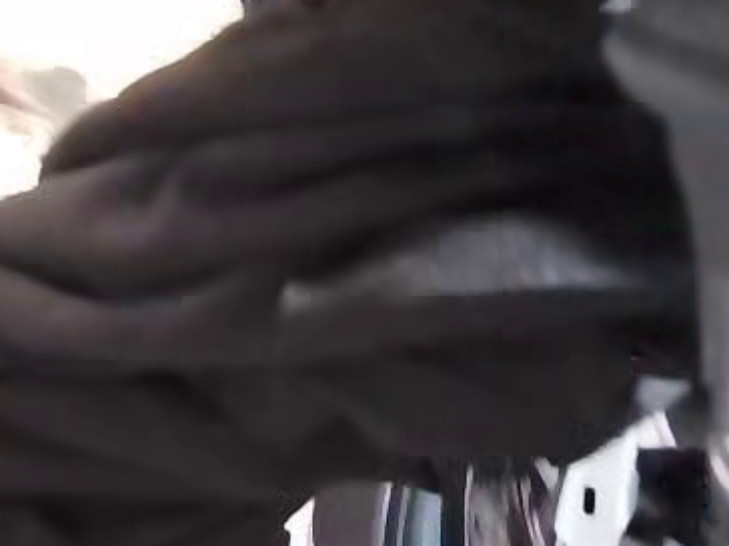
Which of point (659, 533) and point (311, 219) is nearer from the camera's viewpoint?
point (311, 219)

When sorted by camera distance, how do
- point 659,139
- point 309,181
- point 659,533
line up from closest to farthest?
point 659,139
point 309,181
point 659,533

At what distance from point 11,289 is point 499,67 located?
0.092 metres

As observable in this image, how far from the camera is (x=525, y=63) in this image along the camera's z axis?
0.075m

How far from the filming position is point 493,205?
100mm

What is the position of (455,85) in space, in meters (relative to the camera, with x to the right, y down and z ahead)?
(0.013, -0.027, 0.088)

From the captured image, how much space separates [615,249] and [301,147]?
0.161ft

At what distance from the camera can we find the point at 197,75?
0.327ft

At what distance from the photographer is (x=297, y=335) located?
4.00 inches

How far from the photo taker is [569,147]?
8.0cm

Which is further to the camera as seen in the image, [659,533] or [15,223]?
[659,533]

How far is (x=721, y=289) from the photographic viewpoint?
6.7 cm

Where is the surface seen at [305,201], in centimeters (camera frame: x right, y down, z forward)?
(-1.0, -1.2, 10.1)

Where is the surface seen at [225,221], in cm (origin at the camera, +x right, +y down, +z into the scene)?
(-2.3, -0.9, 10.3)

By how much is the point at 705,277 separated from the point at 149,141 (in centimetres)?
8.7

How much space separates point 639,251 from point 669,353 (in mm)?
13

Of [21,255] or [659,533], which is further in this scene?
[659,533]

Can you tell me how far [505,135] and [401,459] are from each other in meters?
0.058

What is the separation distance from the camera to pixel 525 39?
0.074 meters

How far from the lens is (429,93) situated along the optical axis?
3.58 inches

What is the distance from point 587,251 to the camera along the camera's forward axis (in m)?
0.083

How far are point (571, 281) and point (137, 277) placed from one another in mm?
70

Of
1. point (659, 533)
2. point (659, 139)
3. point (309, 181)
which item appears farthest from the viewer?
point (659, 533)
